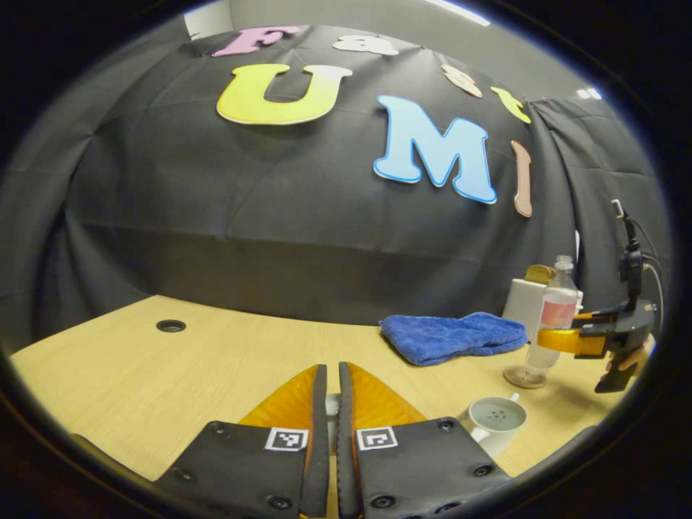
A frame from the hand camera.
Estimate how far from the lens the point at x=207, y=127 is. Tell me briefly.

Looks like 0.399 m.

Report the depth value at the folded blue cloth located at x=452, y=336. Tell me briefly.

I'd estimate 0.381 m.

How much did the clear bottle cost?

The photo can't show what the bottle cost.

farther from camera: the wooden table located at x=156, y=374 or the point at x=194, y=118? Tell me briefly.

That's the point at x=194, y=118.

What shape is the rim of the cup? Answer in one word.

Round

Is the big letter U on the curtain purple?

No, it's yellow.

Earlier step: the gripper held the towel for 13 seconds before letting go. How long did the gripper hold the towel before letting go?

It held the towel for 13 seconds.

